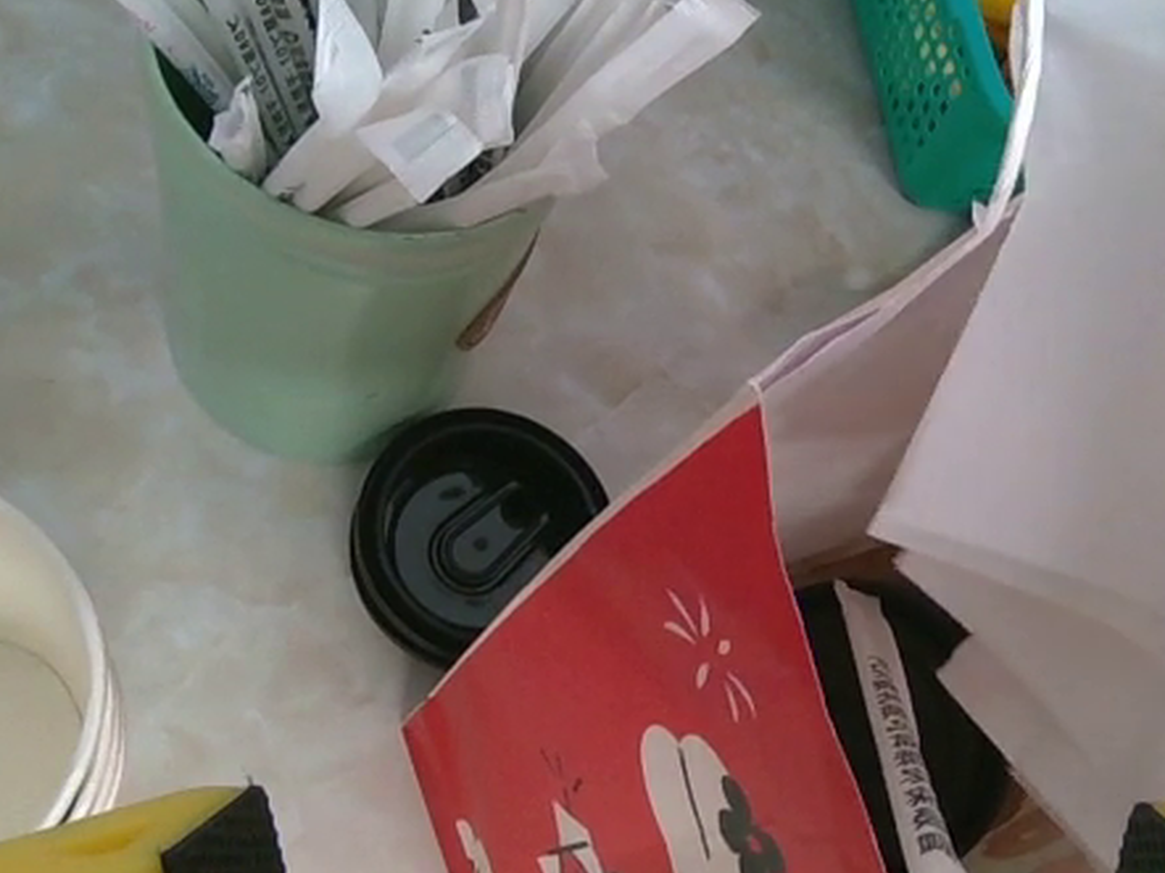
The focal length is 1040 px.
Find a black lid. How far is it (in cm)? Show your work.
Pixel: (478, 497)
Edges: (366, 608), (543, 428)
Size in pixels = sqrt((543 - 366)^2 + (608 - 428)^2) = 252 px
Physical size ≈ 8.7 cm
Distance = focal length * physical size / size in pixels = 1040 * 8.7 / 252 = 35.9 cm
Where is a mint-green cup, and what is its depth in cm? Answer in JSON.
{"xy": [314, 328], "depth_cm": 27.8}
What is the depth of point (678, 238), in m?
0.464
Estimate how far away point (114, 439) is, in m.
0.344
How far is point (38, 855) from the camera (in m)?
0.077
